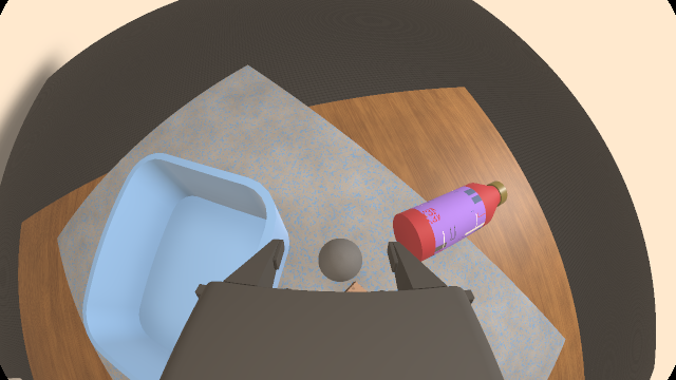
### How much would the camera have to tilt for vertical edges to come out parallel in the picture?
65 degrees.

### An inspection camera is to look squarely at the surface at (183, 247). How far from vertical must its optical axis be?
0 degrees.

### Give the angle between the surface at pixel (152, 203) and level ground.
90 degrees.

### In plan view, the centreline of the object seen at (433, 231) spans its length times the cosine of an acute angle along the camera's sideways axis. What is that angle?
22 degrees.

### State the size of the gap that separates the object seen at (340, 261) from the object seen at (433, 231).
0.045 meters.

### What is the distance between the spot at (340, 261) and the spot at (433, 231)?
0.084 meters.

